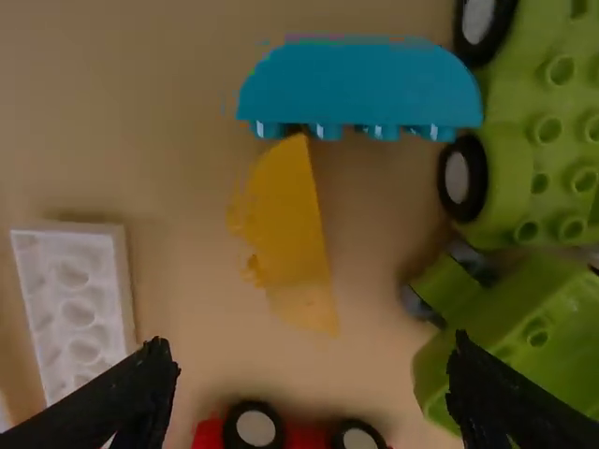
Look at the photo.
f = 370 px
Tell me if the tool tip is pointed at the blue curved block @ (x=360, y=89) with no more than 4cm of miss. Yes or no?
no
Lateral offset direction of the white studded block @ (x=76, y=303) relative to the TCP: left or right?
Left, I think.
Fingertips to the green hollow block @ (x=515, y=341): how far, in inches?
Distance is 2.6in.
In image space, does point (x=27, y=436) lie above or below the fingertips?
In the frame, point (x=27, y=436) is below the fingertips.
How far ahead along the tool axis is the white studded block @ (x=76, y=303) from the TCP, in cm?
Around 4.0cm forward.
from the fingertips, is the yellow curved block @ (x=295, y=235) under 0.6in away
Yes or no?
no
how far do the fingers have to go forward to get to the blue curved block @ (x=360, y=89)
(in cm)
Approx. 3.2cm.
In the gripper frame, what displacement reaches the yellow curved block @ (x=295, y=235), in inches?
Move the gripper 0.2in left, 0.8in up and 1.2in forward.
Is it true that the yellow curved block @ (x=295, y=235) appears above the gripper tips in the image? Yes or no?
Yes.
